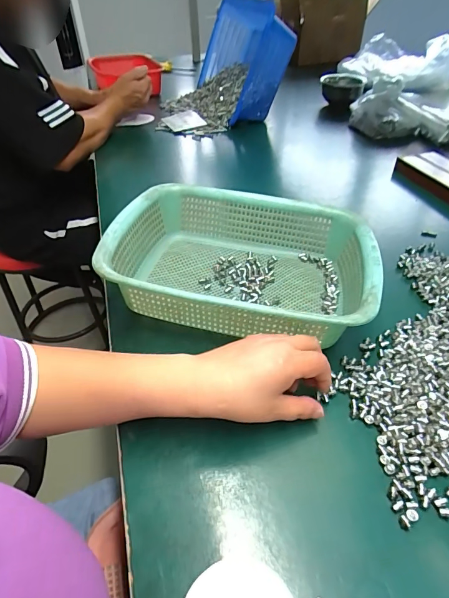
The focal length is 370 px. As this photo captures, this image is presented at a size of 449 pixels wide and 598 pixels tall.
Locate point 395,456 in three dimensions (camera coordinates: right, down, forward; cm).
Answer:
(14.5, 13.3, 31.4)

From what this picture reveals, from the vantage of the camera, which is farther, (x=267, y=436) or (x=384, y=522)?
(x=267, y=436)

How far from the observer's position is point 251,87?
94.9 cm

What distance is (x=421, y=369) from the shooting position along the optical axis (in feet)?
1.214

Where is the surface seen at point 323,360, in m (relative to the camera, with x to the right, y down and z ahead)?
(0.086, 0.053, 0.321)

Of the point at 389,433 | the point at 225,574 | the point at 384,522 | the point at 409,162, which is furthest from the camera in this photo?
the point at 409,162

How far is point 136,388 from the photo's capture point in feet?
0.989

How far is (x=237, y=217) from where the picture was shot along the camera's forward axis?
523 mm

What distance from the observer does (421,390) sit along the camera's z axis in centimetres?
35.1

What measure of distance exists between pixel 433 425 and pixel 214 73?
1.157 meters

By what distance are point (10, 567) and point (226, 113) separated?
3.298 ft

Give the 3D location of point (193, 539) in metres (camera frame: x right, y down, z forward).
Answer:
(-0.023, 0.177, 0.272)

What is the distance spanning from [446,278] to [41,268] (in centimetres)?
100.3

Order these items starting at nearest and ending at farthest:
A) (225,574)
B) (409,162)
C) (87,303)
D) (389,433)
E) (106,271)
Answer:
(225,574) → (389,433) → (106,271) → (409,162) → (87,303)

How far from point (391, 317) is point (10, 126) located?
0.793m

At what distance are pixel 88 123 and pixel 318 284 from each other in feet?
2.213

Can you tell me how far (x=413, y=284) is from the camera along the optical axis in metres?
0.489

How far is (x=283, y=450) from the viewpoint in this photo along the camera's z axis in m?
0.318

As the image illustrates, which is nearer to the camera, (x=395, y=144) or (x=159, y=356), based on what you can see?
(x=159, y=356)

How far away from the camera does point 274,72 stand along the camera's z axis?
0.927 metres

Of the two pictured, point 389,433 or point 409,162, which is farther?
point 409,162

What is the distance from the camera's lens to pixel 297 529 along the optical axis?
0.910ft

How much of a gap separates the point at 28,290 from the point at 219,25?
1091 mm
